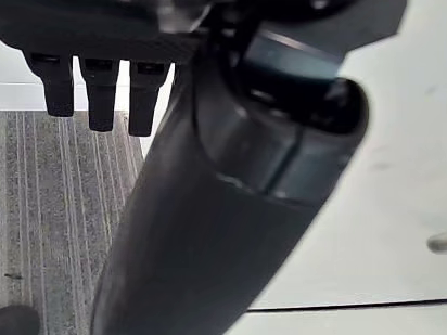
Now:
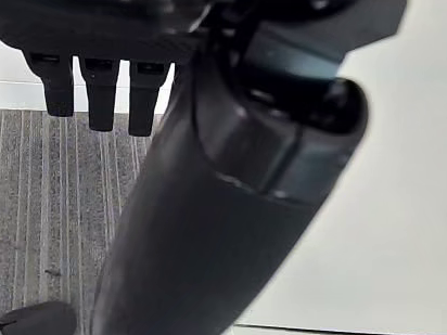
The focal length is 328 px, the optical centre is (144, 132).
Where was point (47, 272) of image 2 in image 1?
[6, 276]
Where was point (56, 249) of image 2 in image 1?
[17, 252]
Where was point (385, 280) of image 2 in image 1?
[315, 252]
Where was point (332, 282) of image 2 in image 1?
hidden
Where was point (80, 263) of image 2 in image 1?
[42, 265]
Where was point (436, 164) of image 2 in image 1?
hidden
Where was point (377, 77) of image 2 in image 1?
hidden
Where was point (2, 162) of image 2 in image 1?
out of view
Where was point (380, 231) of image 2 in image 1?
hidden
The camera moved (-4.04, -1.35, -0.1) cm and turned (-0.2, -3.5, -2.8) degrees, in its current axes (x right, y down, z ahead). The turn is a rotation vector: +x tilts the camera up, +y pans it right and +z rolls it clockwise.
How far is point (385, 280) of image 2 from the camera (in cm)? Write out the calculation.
Same point in image 1: (315, 252)
Lens distortion: small
Corrected for the turn = (315, 252) rotated by (0.2, 3.5, 2.8) degrees = (335, 264)
Shift in x = 335 - 385 = -50 px
Pixels from centre = 335 - 144 = 191 px
Depth = (focal length · move right - pixels from centre · move ahead) / shift = (328 · (-4.04) - 191 · (-0.1)) / (-50) = (-1325.12 - (-19.1)) / (-50) = -1306.02 / (-50) = 26.1 cm
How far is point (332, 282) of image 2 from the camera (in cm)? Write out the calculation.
Same point in image 1: hidden, so can't triangulate
Estimated depth ≈ 30.9 cm
